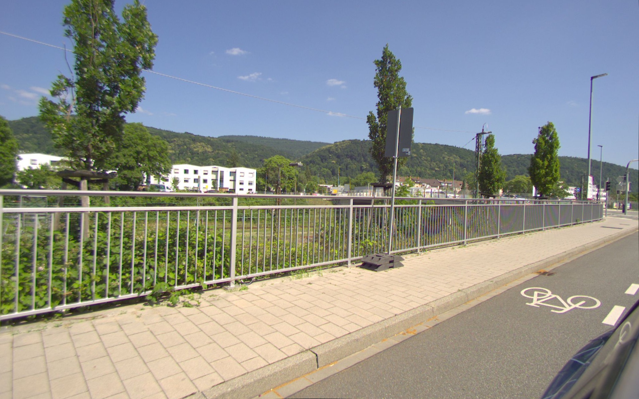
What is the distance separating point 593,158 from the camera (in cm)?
2132

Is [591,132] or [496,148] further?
[591,132]

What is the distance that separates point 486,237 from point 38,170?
77535 mm

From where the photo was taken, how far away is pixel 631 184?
31736 mm

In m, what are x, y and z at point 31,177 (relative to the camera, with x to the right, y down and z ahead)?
(-51.64, -3.14, 60.17)

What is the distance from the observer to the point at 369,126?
962cm

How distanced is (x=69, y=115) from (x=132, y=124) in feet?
268

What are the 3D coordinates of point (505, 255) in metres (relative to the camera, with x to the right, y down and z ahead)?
(4.51, 1.37, 7.81)

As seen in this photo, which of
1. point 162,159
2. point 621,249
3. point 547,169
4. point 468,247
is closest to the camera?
point 468,247

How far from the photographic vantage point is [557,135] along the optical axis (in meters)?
17.9

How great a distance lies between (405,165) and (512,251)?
11.3 ft

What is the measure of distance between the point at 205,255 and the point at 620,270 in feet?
134

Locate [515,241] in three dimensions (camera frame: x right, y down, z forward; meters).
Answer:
(6.14, 1.36, 10.15)

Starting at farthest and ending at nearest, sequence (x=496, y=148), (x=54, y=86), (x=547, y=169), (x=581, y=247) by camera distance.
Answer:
(x=547, y=169) → (x=496, y=148) → (x=581, y=247) → (x=54, y=86)

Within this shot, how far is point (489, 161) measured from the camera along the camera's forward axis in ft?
45.6

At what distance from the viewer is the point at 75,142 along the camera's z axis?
4.53 metres

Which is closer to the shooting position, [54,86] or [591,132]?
[54,86]

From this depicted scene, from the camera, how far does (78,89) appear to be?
180 inches

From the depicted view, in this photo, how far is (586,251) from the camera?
959 centimetres

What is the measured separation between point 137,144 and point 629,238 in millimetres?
79761

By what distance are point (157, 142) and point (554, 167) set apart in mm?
76564

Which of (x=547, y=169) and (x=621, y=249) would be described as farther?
(x=547, y=169)

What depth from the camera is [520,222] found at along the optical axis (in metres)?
12.4
